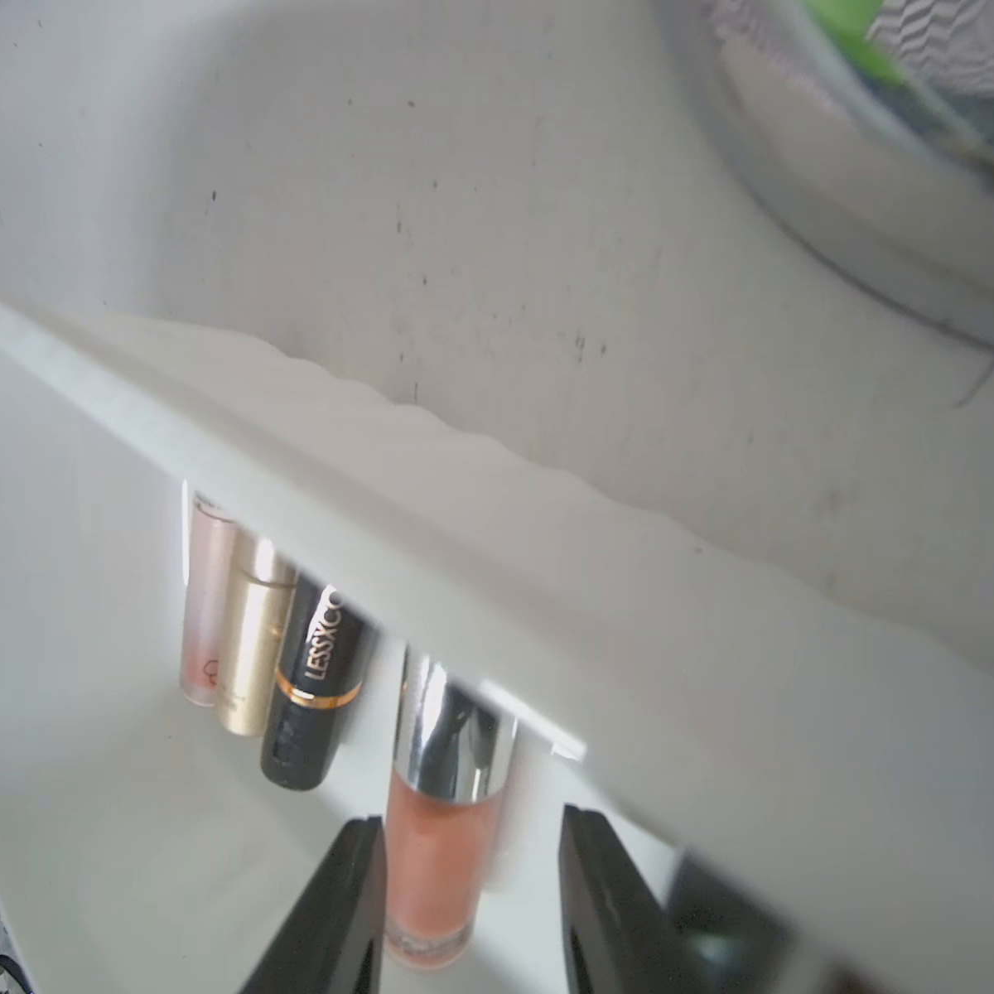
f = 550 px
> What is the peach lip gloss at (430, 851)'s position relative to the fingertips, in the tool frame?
Left: 0.006 metres, then down: 0.015 metres, then forward: 0.008 metres.
